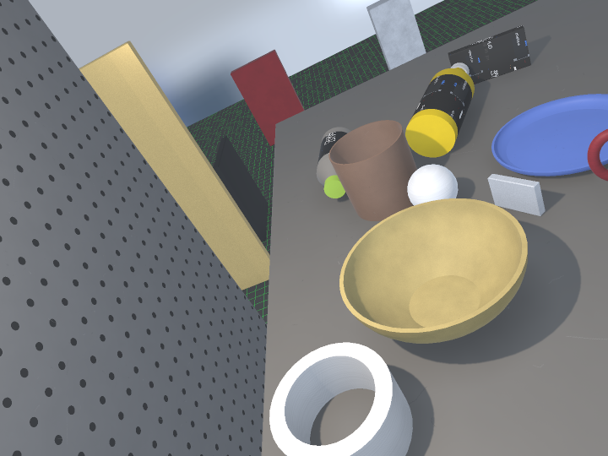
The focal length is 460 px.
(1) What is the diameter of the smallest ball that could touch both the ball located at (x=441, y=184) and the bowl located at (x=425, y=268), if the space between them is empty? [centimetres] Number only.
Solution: 5
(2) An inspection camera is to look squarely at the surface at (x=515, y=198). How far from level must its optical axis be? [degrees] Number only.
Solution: 0
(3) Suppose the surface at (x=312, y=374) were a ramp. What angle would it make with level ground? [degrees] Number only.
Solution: 90
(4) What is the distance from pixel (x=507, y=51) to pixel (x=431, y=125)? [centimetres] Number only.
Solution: 23
